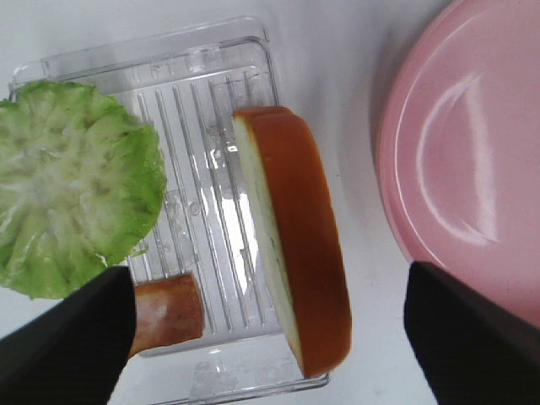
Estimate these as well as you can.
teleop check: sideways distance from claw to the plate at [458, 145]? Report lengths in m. 0.116 right
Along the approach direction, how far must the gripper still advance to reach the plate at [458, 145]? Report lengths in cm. 14.1
